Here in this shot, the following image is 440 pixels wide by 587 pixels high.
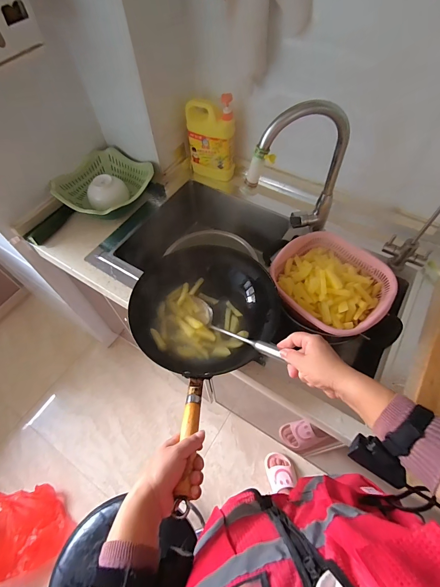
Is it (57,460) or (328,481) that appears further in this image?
(57,460)

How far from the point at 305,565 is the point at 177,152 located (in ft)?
3.19

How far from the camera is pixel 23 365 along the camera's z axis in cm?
143.8

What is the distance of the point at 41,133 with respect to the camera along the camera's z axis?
83.2cm

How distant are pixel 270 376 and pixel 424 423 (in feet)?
1.07

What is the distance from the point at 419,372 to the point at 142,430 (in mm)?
1094

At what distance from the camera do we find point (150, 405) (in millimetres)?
1346

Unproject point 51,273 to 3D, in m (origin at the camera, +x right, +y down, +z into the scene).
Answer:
(-0.564, -0.067, 1.006)

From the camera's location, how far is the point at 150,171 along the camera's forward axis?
871mm

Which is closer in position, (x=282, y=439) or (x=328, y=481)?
(x=328, y=481)

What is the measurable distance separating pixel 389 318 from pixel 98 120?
38.20 inches

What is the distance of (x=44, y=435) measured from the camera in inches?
50.79

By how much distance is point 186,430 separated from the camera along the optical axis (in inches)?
19.04

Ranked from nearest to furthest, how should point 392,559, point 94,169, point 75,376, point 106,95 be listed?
1. point 392,559
2. point 106,95
3. point 94,169
4. point 75,376

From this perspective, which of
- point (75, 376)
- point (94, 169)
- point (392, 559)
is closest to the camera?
point (392, 559)

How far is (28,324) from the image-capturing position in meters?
1.48

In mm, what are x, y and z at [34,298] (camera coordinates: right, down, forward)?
(-925, 27, 1495)

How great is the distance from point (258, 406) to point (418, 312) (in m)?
0.78

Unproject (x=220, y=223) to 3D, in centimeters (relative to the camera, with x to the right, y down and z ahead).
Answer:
(0.3, -26.4, 112.7)

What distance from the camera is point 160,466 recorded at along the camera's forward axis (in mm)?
412

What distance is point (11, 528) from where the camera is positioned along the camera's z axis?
3.320ft

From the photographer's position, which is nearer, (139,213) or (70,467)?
(139,213)

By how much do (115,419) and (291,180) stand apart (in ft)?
3.87
